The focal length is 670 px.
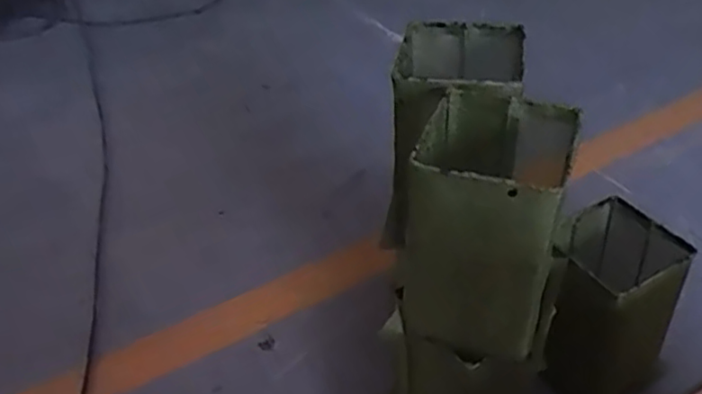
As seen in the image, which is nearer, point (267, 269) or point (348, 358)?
point (348, 358)

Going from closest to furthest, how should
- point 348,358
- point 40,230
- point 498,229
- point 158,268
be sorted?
point 498,229 → point 348,358 → point 40,230 → point 158,268

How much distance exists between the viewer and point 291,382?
1.040 m

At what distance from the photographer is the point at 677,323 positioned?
105.7 cm

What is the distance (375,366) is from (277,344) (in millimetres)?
167

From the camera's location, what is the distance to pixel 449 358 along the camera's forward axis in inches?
29.70

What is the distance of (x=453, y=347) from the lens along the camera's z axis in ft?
2.422

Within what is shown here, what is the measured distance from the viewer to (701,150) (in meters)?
1.375

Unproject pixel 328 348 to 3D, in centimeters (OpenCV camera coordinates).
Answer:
(-3.6, 24.5, 107.8)

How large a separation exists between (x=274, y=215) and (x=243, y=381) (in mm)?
492

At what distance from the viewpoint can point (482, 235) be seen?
611 mm

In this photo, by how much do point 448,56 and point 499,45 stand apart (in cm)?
6.7

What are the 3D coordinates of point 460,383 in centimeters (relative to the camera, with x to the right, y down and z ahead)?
(12.6, 21.6, 77.1)

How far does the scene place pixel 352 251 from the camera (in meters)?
1.170

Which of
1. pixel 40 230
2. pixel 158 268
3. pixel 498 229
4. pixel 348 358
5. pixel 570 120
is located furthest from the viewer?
pixel 158 268

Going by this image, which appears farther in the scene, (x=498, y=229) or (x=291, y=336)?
(x=291, y=336)

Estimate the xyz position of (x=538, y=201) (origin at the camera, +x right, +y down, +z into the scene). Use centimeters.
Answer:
(16.1, 0.4, 57.3)

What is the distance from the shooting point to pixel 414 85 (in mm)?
731

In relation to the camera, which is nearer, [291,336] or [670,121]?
[291,336]

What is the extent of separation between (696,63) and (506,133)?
1262 millimetres

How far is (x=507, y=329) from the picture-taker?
69.5 centimetres

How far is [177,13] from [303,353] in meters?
1.438

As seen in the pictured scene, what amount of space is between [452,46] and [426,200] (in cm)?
31.3
